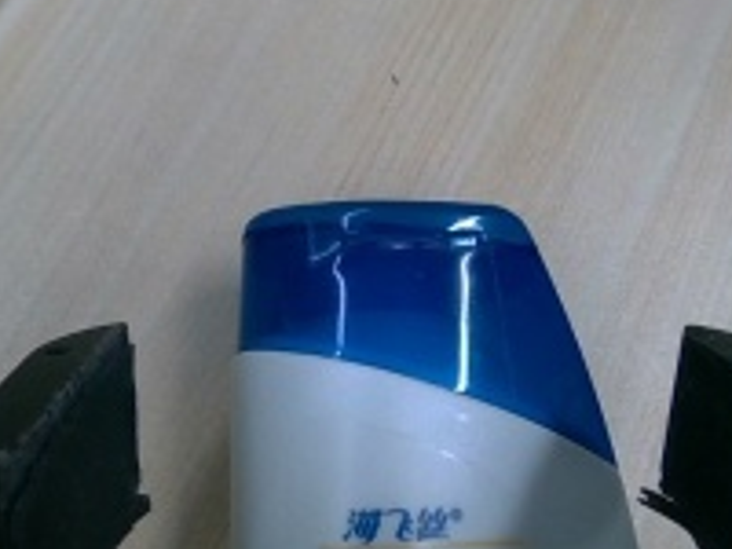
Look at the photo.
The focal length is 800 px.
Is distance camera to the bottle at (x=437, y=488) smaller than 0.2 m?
yes
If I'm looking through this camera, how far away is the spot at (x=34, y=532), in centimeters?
7 cm
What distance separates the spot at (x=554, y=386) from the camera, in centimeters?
10 cm
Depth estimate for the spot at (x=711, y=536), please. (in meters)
0.09 m
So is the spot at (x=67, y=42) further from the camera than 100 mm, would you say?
yes
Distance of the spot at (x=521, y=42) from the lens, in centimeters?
16 cm
